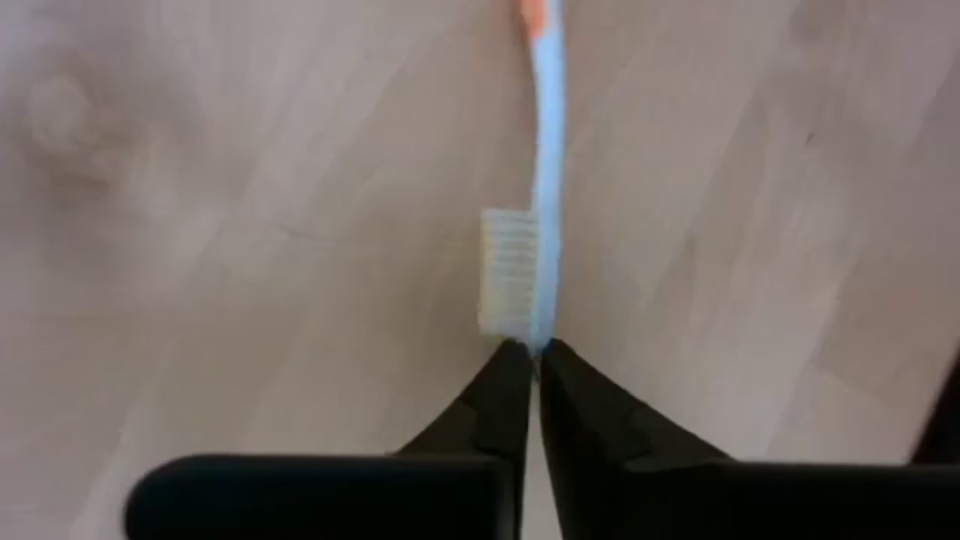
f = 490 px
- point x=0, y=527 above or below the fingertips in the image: Below.
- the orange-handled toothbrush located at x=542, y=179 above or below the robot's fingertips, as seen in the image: Above.
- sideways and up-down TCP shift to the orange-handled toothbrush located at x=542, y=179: Right by 3 millimetres, up by 38 millimetres.
